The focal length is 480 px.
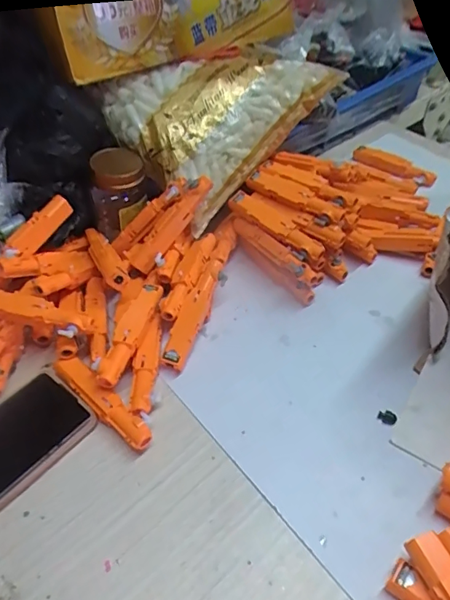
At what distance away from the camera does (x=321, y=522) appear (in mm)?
357

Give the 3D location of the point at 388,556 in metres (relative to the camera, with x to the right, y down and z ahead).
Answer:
(0.118, 0.184, 0.343)

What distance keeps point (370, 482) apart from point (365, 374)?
0.102 meters

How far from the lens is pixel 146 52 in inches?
21.77

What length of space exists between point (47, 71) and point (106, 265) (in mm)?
202

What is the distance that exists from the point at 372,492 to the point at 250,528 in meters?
0.100

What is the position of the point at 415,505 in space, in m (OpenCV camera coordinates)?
(0.146, 0.158, 0.366)

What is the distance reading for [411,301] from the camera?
1.676 feet

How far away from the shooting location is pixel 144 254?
511 millimetres

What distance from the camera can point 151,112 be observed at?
54.1 cm

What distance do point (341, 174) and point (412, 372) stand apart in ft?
0.788

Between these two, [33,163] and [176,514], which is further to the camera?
[33,163]

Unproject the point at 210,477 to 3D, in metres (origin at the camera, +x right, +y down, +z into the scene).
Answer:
(-0.012, 0.142, 0.382)

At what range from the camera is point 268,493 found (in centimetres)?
37.3

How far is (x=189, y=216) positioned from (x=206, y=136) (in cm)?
9.5

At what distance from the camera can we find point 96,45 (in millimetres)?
559

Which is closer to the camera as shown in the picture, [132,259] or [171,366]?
[171,366]

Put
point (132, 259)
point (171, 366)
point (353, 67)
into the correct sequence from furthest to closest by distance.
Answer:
point (353, 67) → point (132, 259) → point (171, 366)

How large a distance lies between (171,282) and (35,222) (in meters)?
0.149

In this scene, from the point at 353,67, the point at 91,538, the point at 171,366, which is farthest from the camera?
the point at 353,67

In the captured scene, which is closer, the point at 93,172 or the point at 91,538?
the point at 91,538

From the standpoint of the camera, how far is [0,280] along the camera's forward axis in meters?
0.446

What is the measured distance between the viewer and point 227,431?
0.409 metres
